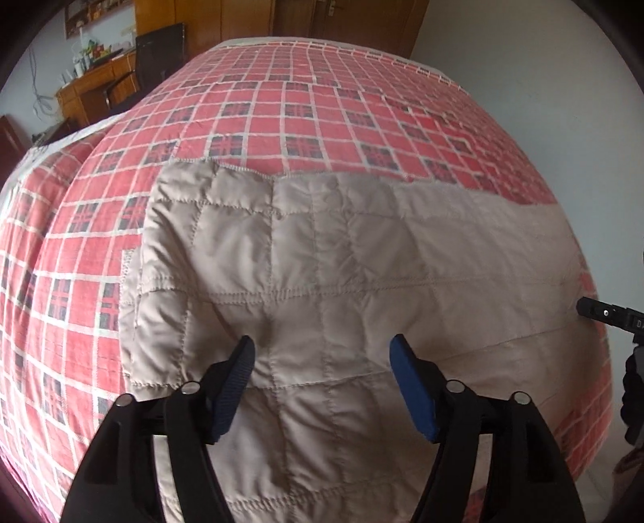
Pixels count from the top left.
<question>How far away from the viewer does the red plaid sheet seen at x=282, y=101 sit?
[A] 57cm
[B] 104cm
[C] 193cm
[D] 31cm</question>
<answer>[D]</answer>
<question>Determine whether point x=145, y=408 is positioned farther from the camera than point x=328, y=202.
[A] No
[B] Yes</question>
<answer>[A]</answer>
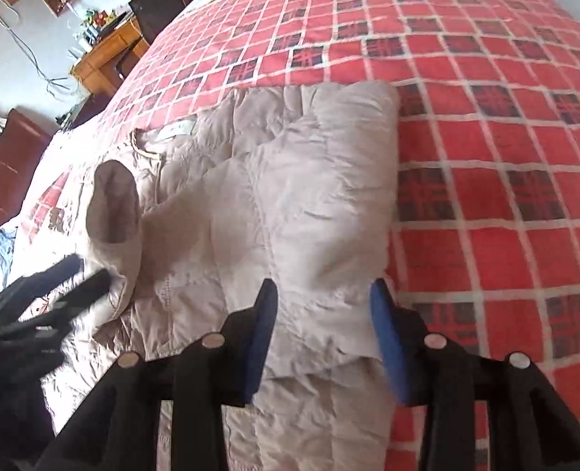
<question>How far away from the viewer does point x=406, y=305 sit?
[A] 34cm
[B] 17cm</question>
<answer>[B]</answer>
<question>Determine whether point x=336, y=444 is positioned farther from the camera than point x=460, y=200.
[A] Yes
[B] No</question>
<answer>[B]</answer>
